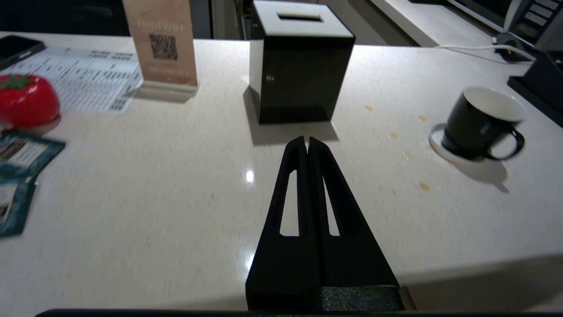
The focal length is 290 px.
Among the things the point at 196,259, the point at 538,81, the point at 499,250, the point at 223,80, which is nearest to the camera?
the point at 196,259

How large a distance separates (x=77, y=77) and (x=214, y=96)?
237 mm

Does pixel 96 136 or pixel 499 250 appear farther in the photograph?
pixel 96 136

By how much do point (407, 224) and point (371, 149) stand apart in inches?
5.51

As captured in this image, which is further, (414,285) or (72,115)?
(72,115)

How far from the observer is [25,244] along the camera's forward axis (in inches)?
11.29

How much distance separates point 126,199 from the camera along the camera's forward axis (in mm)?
342

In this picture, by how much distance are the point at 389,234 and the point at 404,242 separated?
2.0 cm

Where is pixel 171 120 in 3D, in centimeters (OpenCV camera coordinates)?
(-17.5, -6.8, 45.1)

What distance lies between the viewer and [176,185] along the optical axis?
36.6 centimetres

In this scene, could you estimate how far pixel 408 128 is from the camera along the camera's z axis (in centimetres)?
52.0

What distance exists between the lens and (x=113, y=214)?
325mm

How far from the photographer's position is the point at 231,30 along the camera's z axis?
1.85m

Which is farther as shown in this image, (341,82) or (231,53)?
(231,53)

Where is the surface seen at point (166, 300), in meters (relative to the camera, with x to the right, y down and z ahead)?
(-0.111, 0.129, 0.270)

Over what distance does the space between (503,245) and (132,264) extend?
1.441 feet

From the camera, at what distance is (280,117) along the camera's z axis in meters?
0.47

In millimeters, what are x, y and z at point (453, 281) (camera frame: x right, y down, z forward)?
(191, 132, 321)

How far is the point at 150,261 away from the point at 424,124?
0.49 m

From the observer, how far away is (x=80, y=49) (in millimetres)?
558

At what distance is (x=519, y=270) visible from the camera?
34.2 cm

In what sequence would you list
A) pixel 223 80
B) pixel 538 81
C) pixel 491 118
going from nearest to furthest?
pixel 491 118, pixel 223 80, pixel 538 81

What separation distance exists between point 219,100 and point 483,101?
1.418 ft
